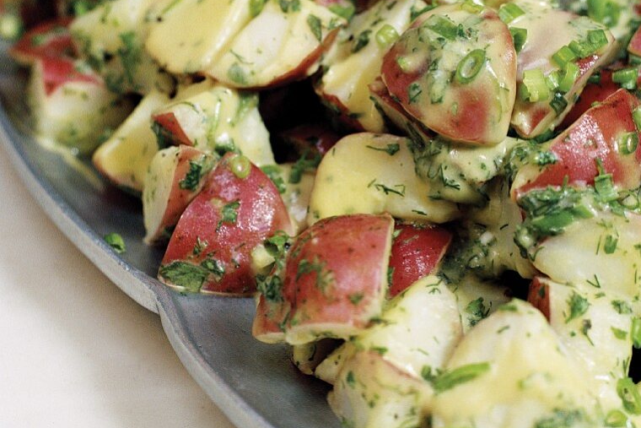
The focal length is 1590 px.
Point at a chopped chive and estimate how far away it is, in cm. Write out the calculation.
Position in the image: (459, 376)
Edges: (434, 387), (489, 364)
Span in pixels = √((489 - 434)² + (387 - 364)²) = 60 px
Real span ≈ 1.4 cm
Distance from the camera = focal length × real span / span in pixels = 1590 × 1.4 / 60 = 37.1 cm
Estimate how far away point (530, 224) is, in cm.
39.8
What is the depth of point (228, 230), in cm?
42.4
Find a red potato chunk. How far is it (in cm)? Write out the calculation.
Position in the image: (224, 231)
Edges: (185, 290), (261, 172)
Span in pixels = √((261 - 185)² + (290 - 172)²) = 140 px
Real span ≈ 3.8 cm
Distance from the camera = focal length × real span / span in pixels = 1590 × 3.8 / 140 = 43.2 cm
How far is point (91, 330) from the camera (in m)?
0.454
